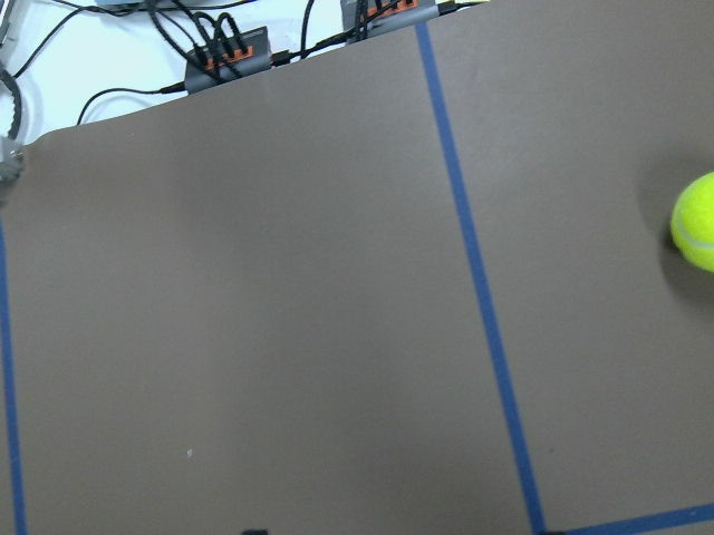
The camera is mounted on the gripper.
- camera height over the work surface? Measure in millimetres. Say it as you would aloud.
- Three hundred ninety-one millimetres.
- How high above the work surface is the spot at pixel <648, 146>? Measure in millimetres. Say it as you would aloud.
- Zero millimetres.
